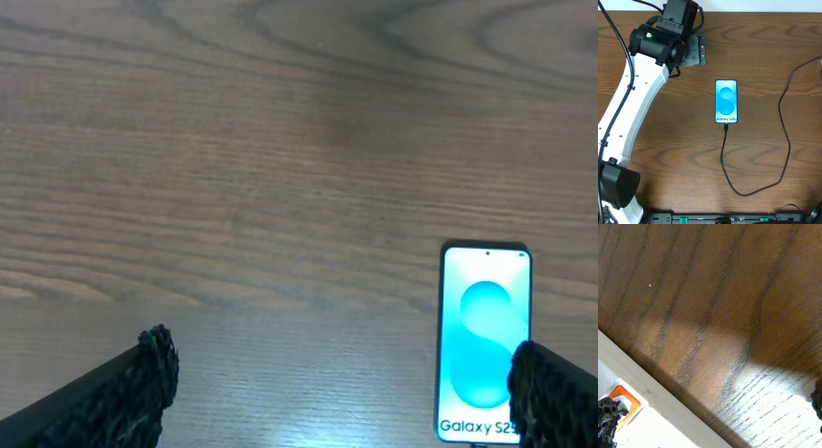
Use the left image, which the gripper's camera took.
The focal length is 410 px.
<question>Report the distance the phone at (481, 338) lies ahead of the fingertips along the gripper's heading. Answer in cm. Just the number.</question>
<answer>18.2</answer>
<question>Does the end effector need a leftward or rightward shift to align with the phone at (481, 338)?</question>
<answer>right</answer>
